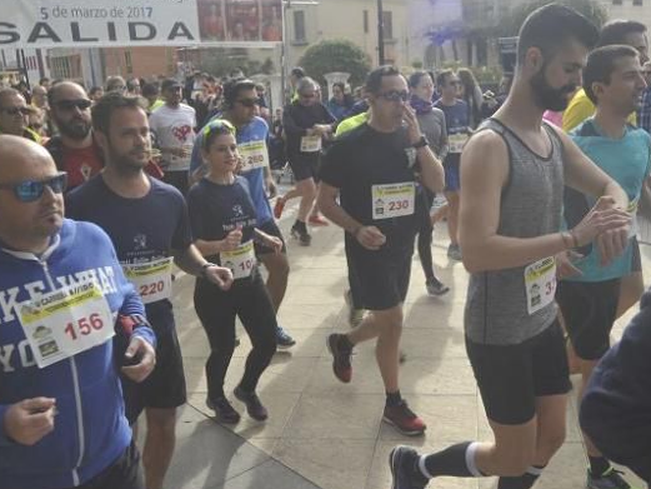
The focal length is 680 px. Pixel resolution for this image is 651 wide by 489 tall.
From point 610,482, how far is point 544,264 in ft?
4.69

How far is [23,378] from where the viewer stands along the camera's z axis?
2173mm

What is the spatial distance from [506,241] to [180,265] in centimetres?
181

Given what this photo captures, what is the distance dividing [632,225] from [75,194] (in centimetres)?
288

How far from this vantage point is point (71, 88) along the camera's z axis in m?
4.82

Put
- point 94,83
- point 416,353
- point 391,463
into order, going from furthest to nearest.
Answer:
1. point 94,83
2. point 416,353
3. point 391,463

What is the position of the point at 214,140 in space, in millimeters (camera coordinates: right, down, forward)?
(-679, -643, 4330)

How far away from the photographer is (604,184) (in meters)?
2.89

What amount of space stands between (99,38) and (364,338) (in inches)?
373

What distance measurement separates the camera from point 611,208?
2370 millimetres

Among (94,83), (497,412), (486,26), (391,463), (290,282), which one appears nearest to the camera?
(497,412)

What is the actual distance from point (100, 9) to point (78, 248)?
35.4 feet

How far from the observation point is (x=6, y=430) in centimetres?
197

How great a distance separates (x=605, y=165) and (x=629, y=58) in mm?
571

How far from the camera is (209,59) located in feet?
172

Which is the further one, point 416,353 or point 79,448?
point 416,353

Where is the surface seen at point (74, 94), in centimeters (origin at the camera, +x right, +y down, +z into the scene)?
(-169, -102, 483)

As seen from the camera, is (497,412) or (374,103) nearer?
(497,412)

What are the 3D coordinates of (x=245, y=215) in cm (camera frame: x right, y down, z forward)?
(-51, -19, 450)

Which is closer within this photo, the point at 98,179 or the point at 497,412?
the point at 497,412

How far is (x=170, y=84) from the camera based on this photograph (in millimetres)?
7738

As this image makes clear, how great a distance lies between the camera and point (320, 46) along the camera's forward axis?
43893 millimetres

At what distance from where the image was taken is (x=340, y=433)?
4.31 m
